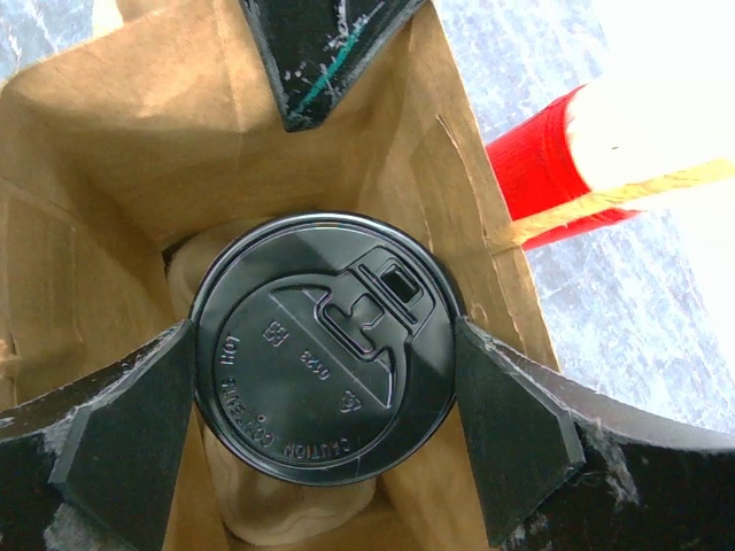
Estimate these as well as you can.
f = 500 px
Q1. Tell me the distance from the viewpoint to the spot at (719, 272).
A1. 64.4 centimeters

Q2. How far are the spot at (408, 264) and the spot at (733, 29) from each other?
A2. 63.7 centimeters

Q3. Quick check: how far is the spot at (270, 278) from the spot at (501, 402)?
A3. 7.4 centimeters

Q4. The spot at (248, 371) vs the spot at (501, 402): how much deeper into the scene is the first?
A4. 4.0 centimeters

Q5. i need the depth for the spot at (270, 278)
A5. 14.6 centimeters

